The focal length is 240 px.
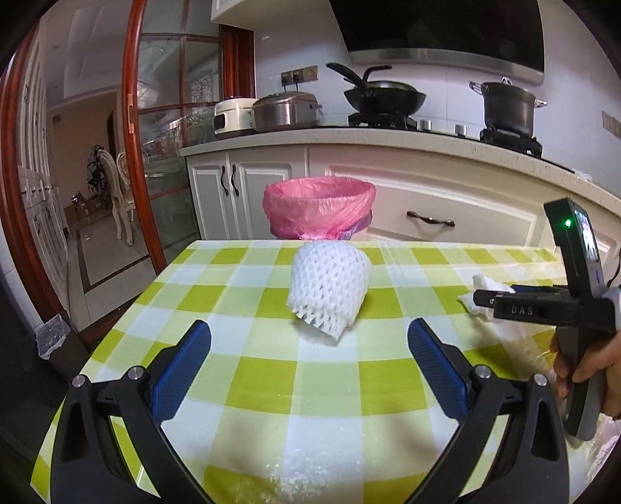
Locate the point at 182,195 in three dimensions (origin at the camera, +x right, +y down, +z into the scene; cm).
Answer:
(-77.3, -36.6, 127.7)

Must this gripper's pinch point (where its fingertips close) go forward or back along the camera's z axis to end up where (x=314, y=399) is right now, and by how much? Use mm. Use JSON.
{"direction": "forward", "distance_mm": 42}

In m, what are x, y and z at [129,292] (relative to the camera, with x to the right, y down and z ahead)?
(-1.228, 0.253, 1.283)

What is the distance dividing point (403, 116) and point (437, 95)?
42.1cm

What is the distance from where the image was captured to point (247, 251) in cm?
40.9

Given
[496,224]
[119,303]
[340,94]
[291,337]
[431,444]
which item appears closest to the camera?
[431,444]

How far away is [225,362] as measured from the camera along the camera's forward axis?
0.206 m

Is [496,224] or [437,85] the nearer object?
[496,224]

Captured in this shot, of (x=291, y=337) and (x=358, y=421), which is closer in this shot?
(x=358, y=421)

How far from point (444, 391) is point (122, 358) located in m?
0.300

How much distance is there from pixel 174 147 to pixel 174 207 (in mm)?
358

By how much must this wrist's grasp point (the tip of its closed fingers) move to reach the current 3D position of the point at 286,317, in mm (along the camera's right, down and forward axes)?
(-26, 35, 132)

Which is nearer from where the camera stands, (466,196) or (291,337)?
(291,337)

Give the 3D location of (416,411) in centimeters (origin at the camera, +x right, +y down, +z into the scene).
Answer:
(8.7, 12.7, 15.0)

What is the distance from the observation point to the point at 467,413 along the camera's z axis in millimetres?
53

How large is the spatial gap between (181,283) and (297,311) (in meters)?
0.214

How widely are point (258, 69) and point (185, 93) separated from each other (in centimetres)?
50.4

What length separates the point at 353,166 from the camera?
0.609 metres

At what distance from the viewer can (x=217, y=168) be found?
929 millimetres

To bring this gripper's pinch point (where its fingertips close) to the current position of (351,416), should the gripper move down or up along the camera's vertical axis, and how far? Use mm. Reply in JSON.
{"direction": "down", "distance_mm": 92}

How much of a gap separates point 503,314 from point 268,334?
0.762 feet

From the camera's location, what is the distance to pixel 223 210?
1.033 meters

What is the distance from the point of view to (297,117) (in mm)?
944

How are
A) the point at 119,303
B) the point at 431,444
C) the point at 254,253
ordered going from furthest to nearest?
the point at 119,303, the point at 254,253, the point at 431,444

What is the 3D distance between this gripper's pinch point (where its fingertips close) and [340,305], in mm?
93

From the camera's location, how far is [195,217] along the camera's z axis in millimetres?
1309

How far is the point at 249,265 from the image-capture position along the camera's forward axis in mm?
368
